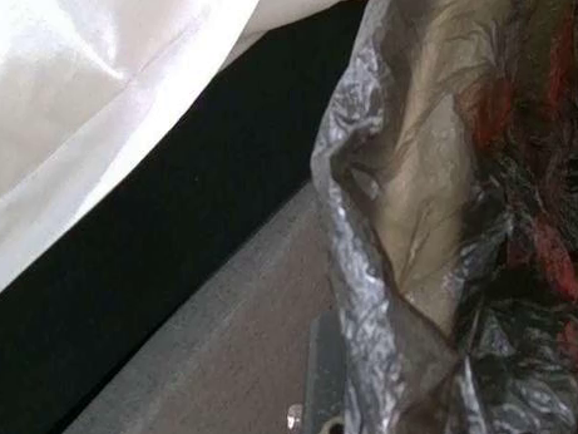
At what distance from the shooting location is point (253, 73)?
0.525 metres

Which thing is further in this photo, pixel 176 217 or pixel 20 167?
pixel 176 217

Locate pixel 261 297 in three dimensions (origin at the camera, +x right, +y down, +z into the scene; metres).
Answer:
(-0.025, 0.058, 0.588)

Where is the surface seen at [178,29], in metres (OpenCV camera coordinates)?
(-0.067, -0.087, 0.393)

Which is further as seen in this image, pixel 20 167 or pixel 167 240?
pixel 167 240

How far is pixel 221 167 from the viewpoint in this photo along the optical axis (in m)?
0.535

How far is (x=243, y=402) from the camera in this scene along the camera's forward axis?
1.897 ft

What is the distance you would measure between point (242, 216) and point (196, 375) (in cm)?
11.8

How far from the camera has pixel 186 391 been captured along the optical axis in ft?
1.717

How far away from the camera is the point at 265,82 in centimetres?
54.1

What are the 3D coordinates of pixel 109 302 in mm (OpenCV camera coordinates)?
(-136, 50, 485)

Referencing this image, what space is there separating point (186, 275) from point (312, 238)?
0.141 meters

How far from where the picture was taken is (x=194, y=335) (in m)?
0.547

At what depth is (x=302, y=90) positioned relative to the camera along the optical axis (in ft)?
1.895

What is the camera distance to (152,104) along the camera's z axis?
39.2cm

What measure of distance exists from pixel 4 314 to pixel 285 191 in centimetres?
27.7

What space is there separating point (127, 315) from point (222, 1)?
209 mm

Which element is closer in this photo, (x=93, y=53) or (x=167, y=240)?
(x=93, y=53)

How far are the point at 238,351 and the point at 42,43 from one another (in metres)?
0.287

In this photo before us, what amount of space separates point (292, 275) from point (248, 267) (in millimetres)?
50

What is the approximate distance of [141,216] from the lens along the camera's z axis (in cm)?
48.7
